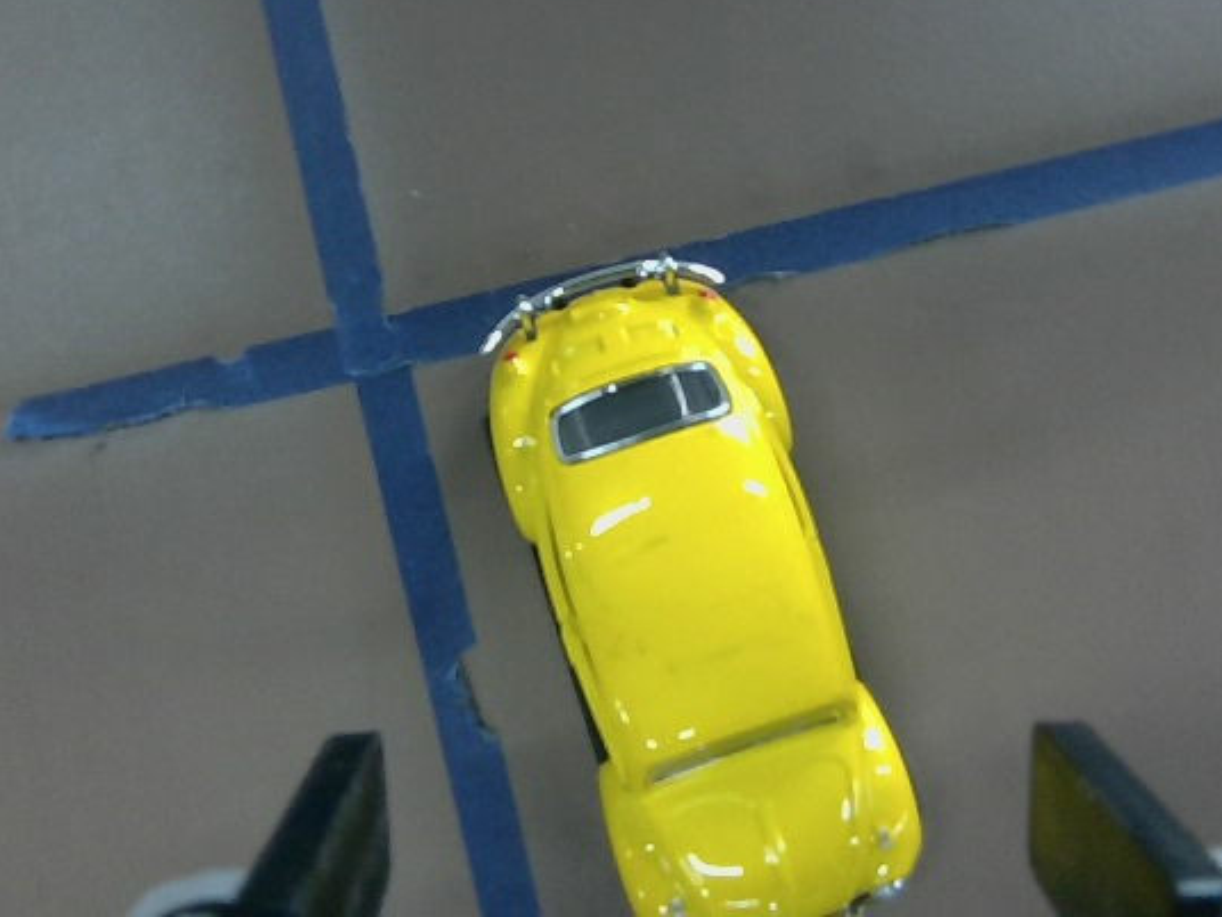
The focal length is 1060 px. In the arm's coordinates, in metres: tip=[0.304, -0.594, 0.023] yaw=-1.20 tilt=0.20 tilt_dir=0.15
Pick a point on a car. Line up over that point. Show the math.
Car: pixel (758, 792)
Spot straight below the gripper: (700, 751)
Error right in the picture ≈ 0.007 m
Error up in the picture ≈ -0.004 m
Picture right, in the arm's axes = (cos(yaw), sin(yaw)) = (cos(-1.20), sin(-1.20)) = (0.362, -0.932)
Picture up, in the arm's axes = (-sin(yaw), cos(yaw)) = (0.932, 0.362)
Move = error right × picture right + error up × picture up = 0.007 × (0.362, -0.932) + (-0.004) × (0.932, 0.362) = (-0.001, -0.008) m
Target = tip + move = (0.304, -0.594) + (-0.001, -0.008) = (0.303, -0.602) m
Distance to move = √((-0.001)² + (-0.008)²) = 0.008 m
Lined up to begin with (within 0.02 m)? 0.008 < 0.02, so yes
